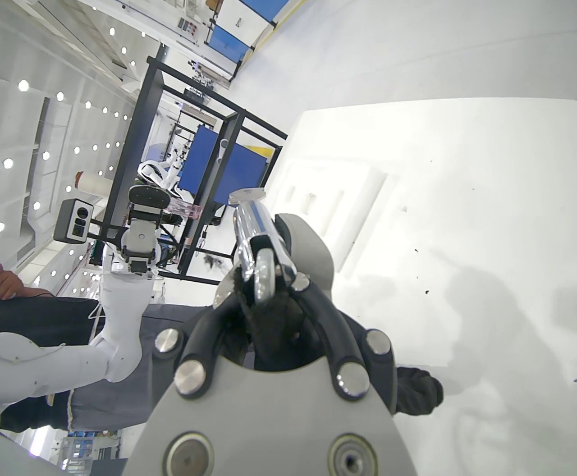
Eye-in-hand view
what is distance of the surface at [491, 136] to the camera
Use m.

Along the camera's viewing axis, the surface at [491, 136] is 0.254 metres out.

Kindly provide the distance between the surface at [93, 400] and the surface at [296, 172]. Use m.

The straight-line distance between the surface at [93, 400] and the surface at [296, 172] is 0.818 metres.

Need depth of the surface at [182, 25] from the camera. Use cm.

The surface at [182, 25] lies at roughly 281.6 centimetres from the camera.

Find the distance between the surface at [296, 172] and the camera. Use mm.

The distance from the camera to the surface at [296, 172] is 556 millimetres.

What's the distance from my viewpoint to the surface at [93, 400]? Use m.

The surface at [93, 400] lies at roughly 0.535 metres from the camera.

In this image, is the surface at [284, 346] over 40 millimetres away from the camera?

yep

